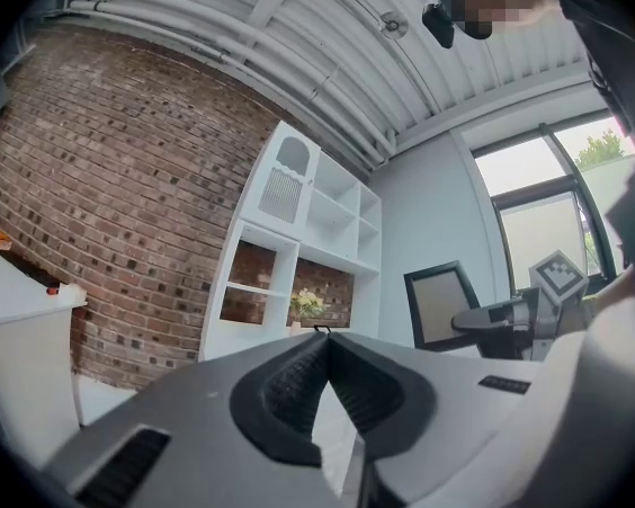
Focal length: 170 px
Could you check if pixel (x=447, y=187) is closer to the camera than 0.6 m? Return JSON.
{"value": false}
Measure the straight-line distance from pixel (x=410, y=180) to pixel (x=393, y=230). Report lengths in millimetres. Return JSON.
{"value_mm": 559}
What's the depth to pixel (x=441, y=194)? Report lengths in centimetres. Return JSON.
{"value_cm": 119.3}
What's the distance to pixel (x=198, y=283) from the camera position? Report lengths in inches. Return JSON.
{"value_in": 28.9}
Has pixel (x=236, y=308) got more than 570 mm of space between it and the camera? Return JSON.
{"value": true}
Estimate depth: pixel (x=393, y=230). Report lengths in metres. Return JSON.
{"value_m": 1.486}
